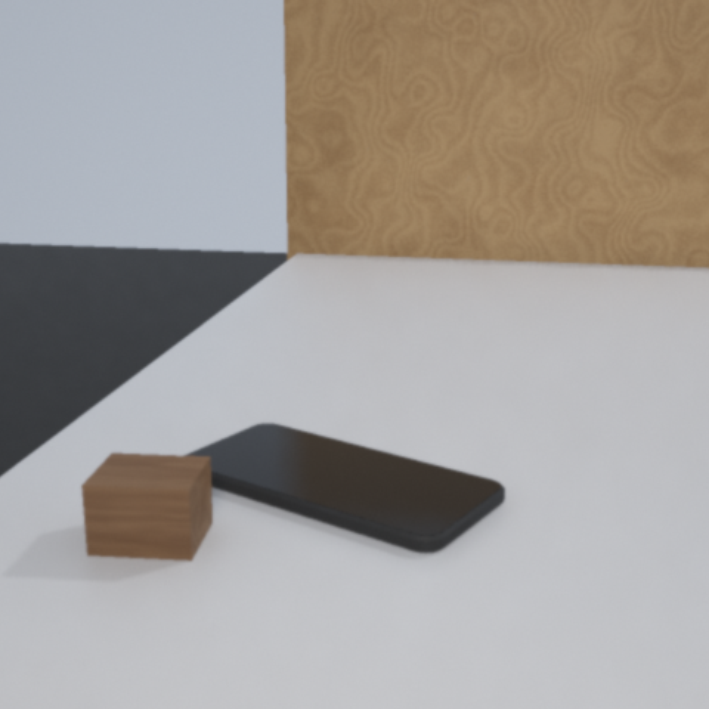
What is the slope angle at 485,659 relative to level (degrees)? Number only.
0
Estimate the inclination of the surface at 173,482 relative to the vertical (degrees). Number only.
89
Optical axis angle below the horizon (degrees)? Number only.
16
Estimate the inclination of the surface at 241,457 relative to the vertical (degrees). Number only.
90
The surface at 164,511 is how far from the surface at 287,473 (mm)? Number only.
86
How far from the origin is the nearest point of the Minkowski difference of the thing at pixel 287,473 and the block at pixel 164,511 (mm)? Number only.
27
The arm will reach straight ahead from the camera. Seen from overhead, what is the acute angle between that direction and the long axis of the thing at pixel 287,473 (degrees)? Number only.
55
